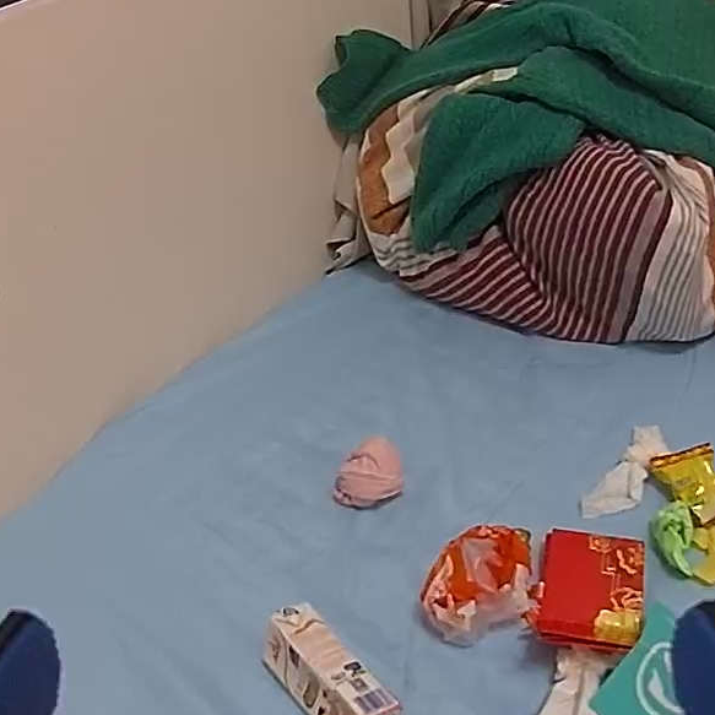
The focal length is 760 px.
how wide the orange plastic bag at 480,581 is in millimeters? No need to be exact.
Best guess: 84 mm.
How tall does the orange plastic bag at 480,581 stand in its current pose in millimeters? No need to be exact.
It's 55 mm tall.
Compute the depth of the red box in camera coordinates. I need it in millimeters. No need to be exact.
I'd say 592 mm.
